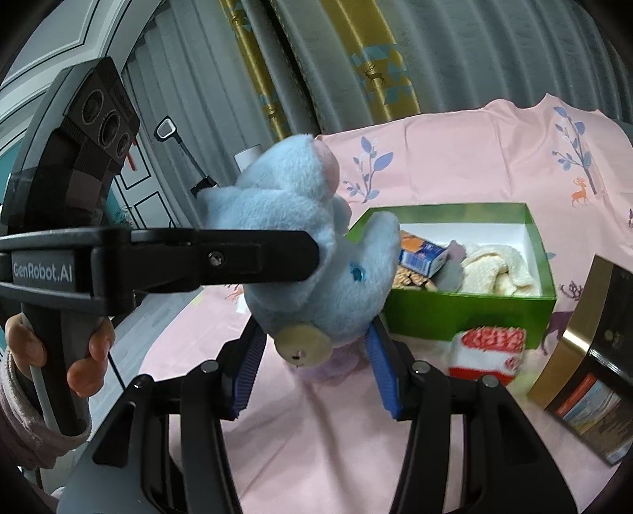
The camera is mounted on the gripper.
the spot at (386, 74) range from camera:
754 mm
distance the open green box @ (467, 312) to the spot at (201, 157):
1892 mm
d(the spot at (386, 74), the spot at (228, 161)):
1169 mm
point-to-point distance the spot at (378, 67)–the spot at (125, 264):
1089 mm
